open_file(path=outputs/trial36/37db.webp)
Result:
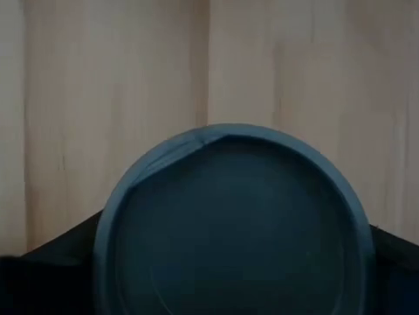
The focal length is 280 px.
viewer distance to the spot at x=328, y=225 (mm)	82
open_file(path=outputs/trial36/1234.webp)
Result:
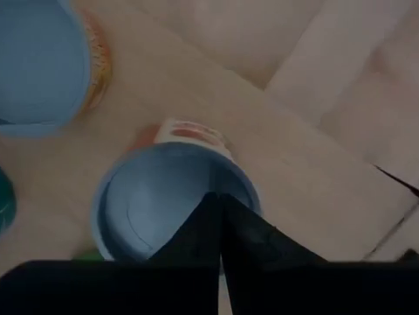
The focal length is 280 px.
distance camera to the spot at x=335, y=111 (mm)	198
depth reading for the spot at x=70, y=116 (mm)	112
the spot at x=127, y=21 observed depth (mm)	133
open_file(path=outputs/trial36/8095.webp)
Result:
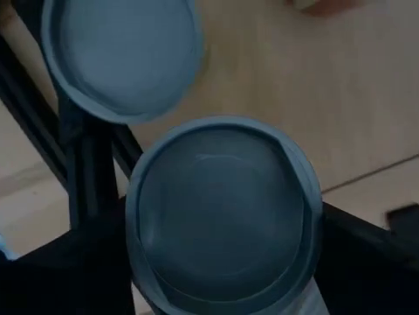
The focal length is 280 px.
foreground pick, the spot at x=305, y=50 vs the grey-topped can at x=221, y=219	grey-topped can at x=221, y=219
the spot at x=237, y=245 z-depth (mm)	95
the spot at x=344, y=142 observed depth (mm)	222
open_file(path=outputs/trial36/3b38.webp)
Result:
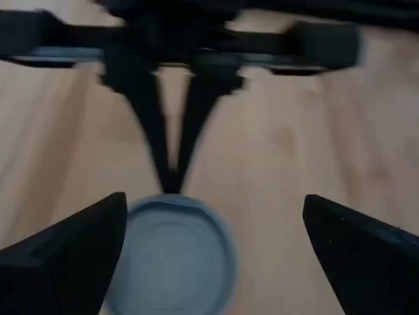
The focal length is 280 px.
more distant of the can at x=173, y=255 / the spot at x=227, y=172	spot at x=227, y=172
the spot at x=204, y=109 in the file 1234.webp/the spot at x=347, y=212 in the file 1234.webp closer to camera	spot at x=204, y=109 in the file 1234.webp
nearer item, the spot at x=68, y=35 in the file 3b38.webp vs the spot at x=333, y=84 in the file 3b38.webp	spot at x=68, y=35 in the file 3b38.webp
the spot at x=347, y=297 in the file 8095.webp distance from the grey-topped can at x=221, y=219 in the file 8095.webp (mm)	41
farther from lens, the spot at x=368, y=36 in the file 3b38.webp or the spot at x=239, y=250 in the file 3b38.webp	spot at x=368, y=36 in the file 3b38.webp
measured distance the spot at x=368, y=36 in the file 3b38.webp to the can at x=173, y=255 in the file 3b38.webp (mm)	448
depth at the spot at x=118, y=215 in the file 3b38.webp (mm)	91
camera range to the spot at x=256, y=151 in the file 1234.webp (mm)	157
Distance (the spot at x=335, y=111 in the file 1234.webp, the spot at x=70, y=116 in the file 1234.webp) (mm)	167
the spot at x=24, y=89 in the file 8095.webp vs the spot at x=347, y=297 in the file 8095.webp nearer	spot at x=347, y=297 in the file 8095.webp
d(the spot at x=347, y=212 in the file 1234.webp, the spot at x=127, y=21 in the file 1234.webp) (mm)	160
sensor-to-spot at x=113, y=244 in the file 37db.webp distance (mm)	71
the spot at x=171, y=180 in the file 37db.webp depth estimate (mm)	88
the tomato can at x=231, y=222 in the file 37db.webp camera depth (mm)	90
